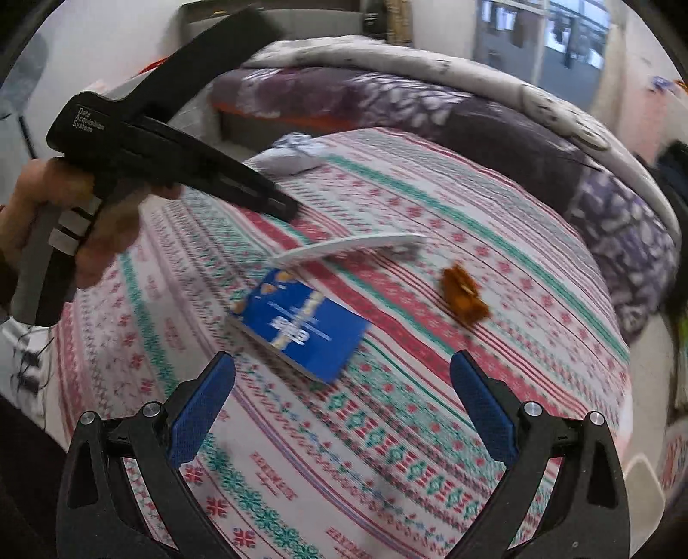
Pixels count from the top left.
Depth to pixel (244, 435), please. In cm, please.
15 cm.
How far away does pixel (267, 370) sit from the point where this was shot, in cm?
18 cm.
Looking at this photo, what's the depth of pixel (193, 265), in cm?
24 cm.
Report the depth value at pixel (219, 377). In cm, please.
9 cm.
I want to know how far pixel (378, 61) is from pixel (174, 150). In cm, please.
68 cm.
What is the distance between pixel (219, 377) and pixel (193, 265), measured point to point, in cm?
19 cm.
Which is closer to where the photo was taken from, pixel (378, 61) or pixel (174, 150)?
Pixel (174, 150).
